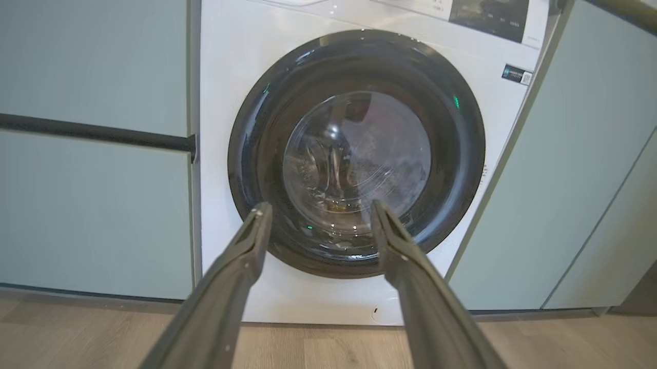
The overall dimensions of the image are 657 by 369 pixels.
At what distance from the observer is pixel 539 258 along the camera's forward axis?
700 mm

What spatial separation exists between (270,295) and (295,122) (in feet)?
1.378

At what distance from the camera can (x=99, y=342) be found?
548mm

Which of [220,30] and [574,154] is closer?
[220,30]

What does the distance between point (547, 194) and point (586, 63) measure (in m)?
0.304

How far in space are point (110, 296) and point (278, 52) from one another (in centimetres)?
68.1

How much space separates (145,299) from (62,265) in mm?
188

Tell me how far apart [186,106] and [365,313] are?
0.638 metres

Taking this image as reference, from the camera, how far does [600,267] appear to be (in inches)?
30.54

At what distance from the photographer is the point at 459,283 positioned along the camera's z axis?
68.9 cm

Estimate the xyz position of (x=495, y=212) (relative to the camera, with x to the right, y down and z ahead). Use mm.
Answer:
(407, 86, 606)

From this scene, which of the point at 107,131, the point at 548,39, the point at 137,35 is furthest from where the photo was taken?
the point at 548,39

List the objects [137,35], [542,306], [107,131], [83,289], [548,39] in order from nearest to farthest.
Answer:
[137,35]
[107,131]
[548,39]
[83,289]
[542,306]

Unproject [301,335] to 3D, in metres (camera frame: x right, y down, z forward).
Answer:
(-0.070, 0.417, 0.655)

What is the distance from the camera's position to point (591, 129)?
55.9 centimetres

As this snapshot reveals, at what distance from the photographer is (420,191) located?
52.8 centimetres

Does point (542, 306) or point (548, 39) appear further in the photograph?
point (542, 306)

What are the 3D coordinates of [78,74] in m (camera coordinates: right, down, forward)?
(-0.396, -0.164, 0.380)

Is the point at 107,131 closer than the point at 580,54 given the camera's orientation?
Yes

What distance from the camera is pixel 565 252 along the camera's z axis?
0.713 m

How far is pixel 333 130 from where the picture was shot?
48.1cm

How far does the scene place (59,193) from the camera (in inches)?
17.93

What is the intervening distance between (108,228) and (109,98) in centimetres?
26.8
